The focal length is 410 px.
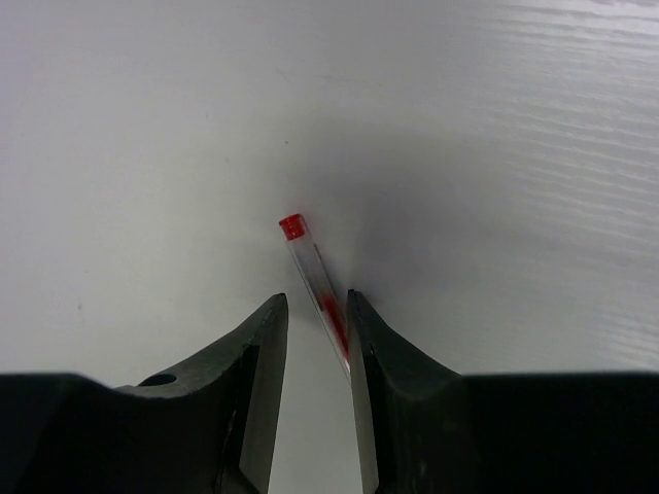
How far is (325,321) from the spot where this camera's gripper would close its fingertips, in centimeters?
1.0

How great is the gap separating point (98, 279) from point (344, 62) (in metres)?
0.15

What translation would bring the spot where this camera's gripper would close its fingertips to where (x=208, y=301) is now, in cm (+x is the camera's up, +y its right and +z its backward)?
(-0.2, -4.7, -2.4)

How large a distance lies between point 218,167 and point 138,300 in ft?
0.26

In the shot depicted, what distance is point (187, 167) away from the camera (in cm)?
15.8

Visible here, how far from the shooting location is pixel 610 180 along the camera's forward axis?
11.1cm

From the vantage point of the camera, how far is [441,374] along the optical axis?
78 millimetres

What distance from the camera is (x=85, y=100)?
0.17 meters

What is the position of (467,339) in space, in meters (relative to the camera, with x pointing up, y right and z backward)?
(-0.030, 0.046, -0.138)

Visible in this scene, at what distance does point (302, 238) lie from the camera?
0.489 feet

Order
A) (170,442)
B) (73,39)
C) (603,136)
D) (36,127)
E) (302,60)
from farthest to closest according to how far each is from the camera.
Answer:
(36,127) → (73,39) → (302,60) → (603,136) → (170,442)

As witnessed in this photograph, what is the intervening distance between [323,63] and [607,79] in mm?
79

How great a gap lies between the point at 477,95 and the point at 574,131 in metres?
0.03

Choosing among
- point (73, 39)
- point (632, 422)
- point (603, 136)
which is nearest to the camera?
point (632, 422)

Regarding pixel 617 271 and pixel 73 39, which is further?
pixel 73 39

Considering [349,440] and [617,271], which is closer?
[617,271]

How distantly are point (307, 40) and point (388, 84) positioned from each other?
0.03 metres

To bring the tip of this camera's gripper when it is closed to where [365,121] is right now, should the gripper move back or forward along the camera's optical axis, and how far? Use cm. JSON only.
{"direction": "back", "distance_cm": 2.0}

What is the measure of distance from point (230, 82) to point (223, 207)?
45mm

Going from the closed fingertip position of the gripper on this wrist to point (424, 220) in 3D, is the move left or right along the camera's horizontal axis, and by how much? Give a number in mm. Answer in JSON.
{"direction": "right", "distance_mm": 35}

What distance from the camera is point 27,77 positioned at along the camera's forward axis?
0.17m

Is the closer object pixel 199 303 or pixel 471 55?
pixel 471 55

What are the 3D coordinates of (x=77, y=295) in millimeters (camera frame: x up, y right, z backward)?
(-23, -127, -202)

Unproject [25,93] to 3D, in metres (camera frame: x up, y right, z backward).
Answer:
(0.069, -0.134, -0.176)

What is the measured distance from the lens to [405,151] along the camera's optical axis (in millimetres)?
128

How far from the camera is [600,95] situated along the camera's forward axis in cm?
10.6

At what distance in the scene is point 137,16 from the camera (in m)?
0.15
